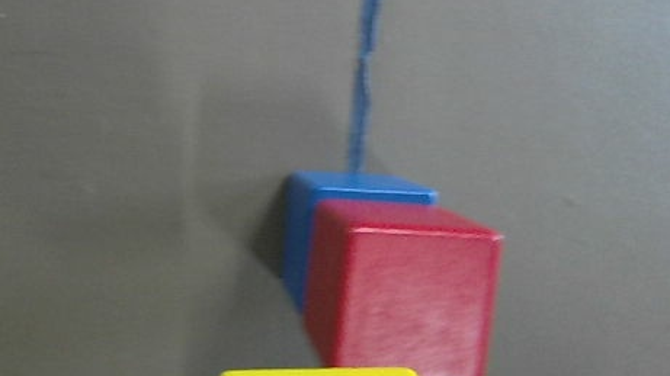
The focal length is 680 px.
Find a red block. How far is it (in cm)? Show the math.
Pixel: (403, 276)
Opposite edges: (310, 280), (493, 303)
Size in the image = √((493 - 310)² + (303 - 280)²) = 184 px
Actual size ≈ 6.0 cm
Distance from the camera = focal length × actual size / size in the image = 680 × 6.0 / 184 = 22.2 cm
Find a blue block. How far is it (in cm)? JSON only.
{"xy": [310, 186], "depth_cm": 25.7}
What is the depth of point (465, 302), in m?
0.207
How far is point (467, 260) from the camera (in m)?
0.206
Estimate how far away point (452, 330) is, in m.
0.206
